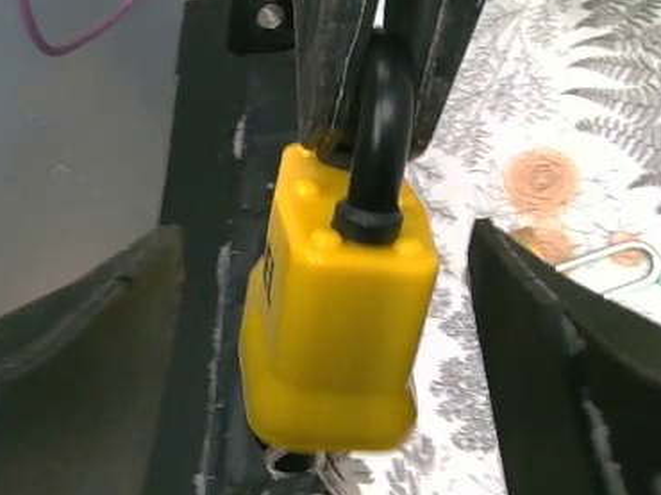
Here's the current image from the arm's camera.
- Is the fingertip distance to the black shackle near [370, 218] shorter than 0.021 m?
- No.
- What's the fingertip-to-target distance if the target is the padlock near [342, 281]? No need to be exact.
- 0.05 m.
